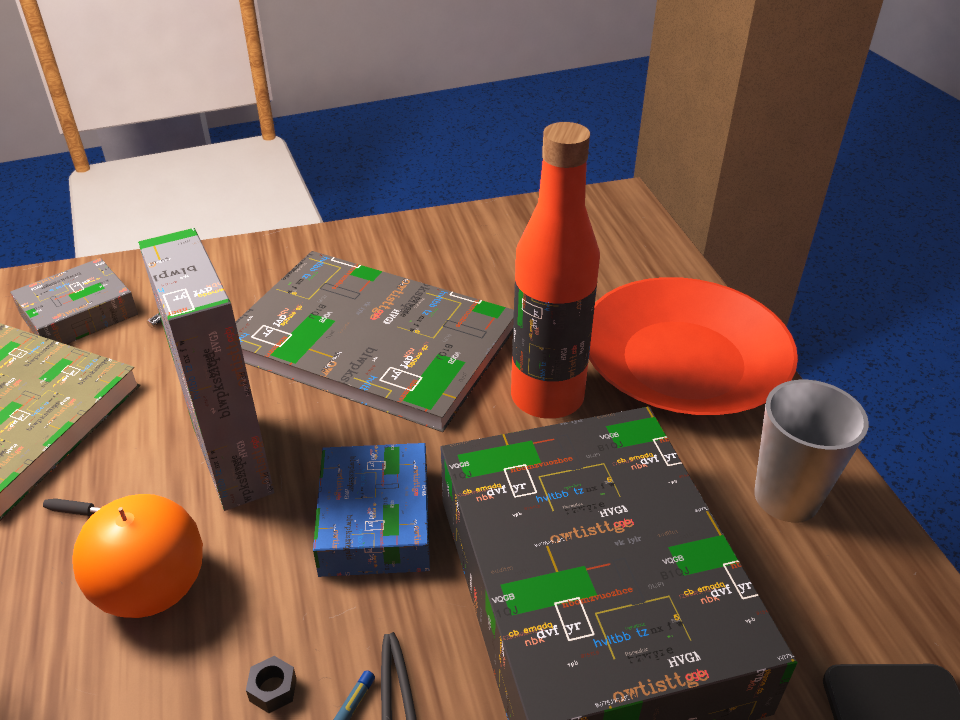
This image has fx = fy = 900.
Operator: What is the distance between the camera and the nut seen at (266, 673)?
Options: 34.7 in | 12.9 in | 56.8 in | 21.1 in
Robot: 21.1 in
Operator: What is the distance between the camera and the box seen at (75, 302)?
Options: 21.3 in | 10.4 in | 30.5 in | 14.9 in
Robot: 30.5 in
Operator: What is the distance between the camera and point (26, 252)?
Options: 143.3 in | 94.6 in | 328.8 in | 217.0 in
Robot: 94.6 in
